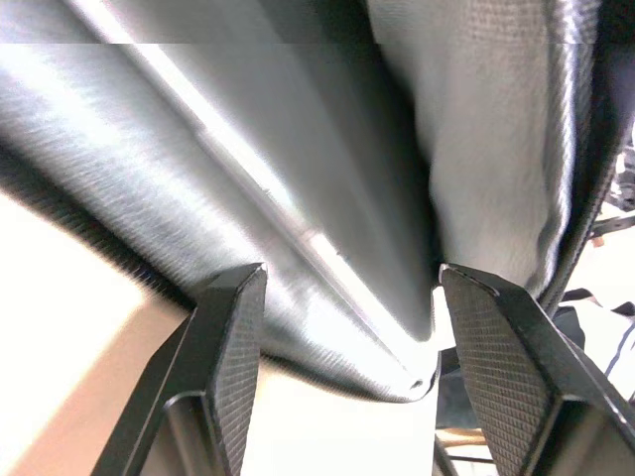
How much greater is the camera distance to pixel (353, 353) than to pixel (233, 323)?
1.9 in
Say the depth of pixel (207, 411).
2.4 in
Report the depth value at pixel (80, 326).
3.2 in
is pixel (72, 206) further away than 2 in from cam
yes
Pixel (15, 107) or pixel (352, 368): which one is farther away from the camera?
pixel (352, 368)
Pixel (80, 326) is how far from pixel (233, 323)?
1.4 in
